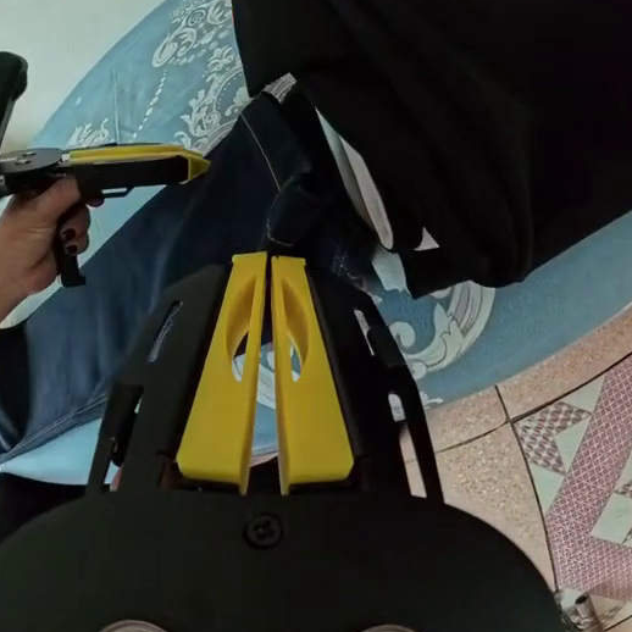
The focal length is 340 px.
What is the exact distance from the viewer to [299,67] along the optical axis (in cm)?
15.2

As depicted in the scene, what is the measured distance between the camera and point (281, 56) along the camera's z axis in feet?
0.504

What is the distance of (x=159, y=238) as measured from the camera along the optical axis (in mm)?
356

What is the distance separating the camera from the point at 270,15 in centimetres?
15.2

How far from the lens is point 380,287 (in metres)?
0.237

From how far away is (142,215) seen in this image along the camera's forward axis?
37.9 centimetres

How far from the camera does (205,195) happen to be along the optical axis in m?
0.338

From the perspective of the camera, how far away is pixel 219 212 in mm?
326

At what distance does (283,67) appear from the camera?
15.5 cm

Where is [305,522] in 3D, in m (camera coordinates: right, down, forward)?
(-0.001, 0.034, 0.051)
